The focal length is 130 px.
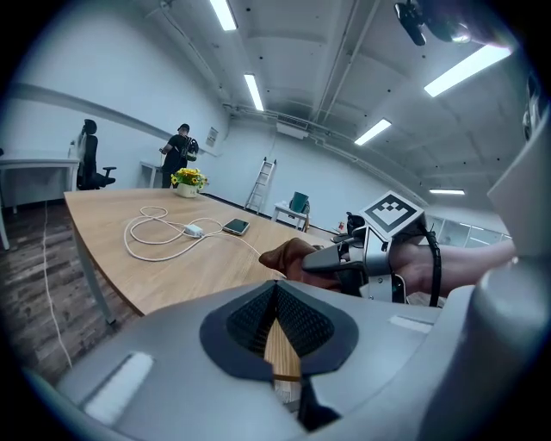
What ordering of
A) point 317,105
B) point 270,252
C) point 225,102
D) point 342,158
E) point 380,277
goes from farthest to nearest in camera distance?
point 342,158 → point 225,102 → point 317,105 → point 270,252 → point 380,277

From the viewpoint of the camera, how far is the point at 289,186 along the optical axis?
158.57 inches

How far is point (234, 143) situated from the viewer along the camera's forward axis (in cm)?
397.8

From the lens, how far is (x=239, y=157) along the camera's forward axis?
13.191 ft

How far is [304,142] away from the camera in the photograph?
3.83 meters

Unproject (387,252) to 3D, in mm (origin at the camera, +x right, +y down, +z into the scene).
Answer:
(126, 39, 115)

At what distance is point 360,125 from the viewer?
9.042 ft

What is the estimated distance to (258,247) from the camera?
16.73 inches

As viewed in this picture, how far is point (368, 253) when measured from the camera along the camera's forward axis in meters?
0.13

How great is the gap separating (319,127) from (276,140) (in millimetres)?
1427

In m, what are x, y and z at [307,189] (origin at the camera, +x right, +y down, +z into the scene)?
(1.051, -0.870, 3.999)

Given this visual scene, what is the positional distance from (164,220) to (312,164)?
13.882 ft

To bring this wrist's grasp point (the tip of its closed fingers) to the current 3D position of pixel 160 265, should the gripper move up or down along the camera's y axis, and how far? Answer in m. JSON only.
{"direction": "down", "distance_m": 0.038}

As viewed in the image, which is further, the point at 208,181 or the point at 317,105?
the point at 208,181

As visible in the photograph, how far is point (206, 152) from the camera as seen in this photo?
11.283ft

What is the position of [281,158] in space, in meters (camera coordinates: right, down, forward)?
(0.210, -1.871, 3.952)

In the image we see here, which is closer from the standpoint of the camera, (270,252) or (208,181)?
(270,252)

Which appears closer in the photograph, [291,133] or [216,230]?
[216,230]

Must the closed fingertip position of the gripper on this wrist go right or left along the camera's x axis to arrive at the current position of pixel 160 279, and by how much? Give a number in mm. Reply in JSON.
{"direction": "left", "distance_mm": 200}

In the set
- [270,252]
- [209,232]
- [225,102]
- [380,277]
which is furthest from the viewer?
[225,102]

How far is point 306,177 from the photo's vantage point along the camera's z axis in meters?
3.96

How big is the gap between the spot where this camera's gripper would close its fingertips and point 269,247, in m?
0.35

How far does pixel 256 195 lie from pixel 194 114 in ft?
9.37

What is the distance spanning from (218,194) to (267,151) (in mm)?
2174

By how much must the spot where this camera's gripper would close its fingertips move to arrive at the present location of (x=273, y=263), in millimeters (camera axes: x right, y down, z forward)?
(-10, 36, 136)

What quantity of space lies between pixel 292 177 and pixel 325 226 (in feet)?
6.34

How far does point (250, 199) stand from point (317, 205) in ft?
7.07
